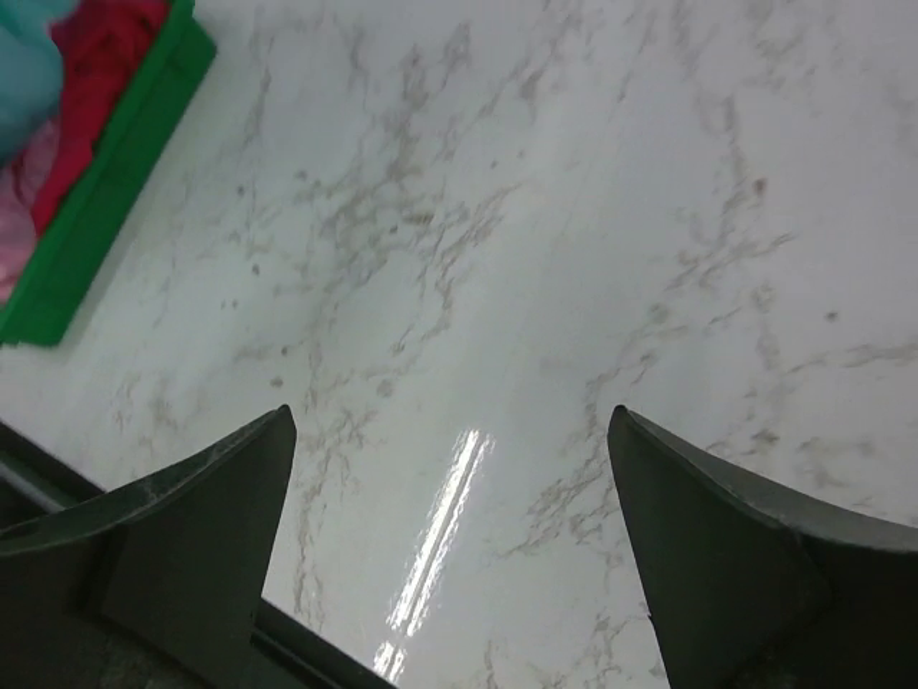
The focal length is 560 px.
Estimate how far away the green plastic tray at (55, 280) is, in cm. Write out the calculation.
Real size ≈ 5.3 cm
Opposite edges: (89, 167), (138, 194)
Size in pixels = √((138 - 89)² + (194 - 167)²) = 56 px
Depth = focal length · real size / size in pixels = 560 · 5.3 / 56 = 53.0 cm
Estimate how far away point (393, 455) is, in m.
0.391
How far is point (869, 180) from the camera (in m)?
0.343
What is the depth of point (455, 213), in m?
0.428
